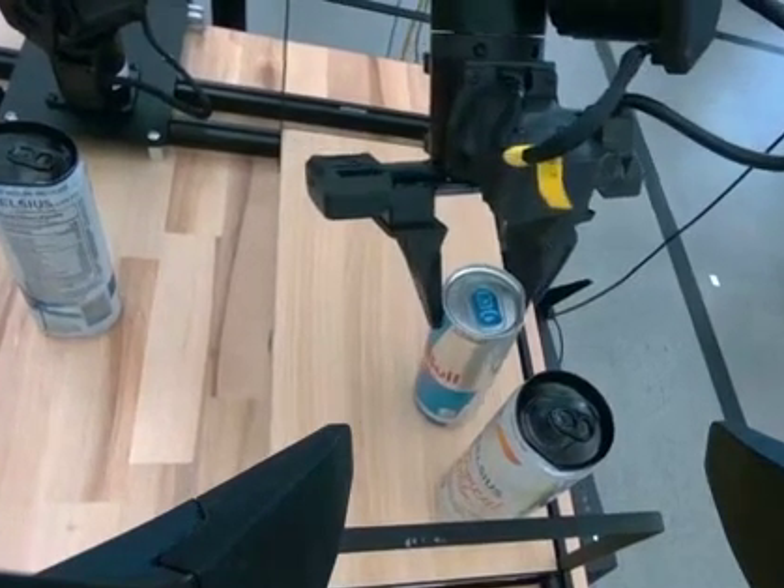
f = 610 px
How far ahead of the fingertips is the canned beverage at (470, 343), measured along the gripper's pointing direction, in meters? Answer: 0.241m.
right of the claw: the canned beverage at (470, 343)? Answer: No.
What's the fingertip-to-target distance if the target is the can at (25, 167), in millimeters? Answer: 368mm.
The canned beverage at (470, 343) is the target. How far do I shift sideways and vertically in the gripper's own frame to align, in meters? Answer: 0.017m left; 0.073m down.
